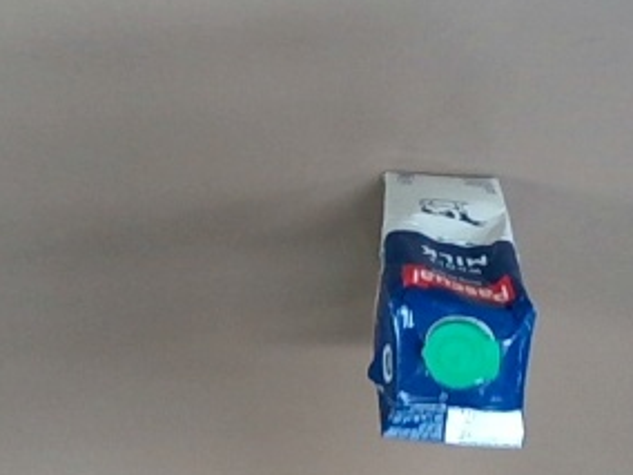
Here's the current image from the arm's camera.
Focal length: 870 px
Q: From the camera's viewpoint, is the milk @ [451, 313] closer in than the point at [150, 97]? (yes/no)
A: yes
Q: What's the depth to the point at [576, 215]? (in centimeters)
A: 57
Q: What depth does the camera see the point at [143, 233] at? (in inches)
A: 24
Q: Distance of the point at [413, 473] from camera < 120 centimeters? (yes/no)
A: yes
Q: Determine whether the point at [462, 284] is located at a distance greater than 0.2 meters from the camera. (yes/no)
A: yes
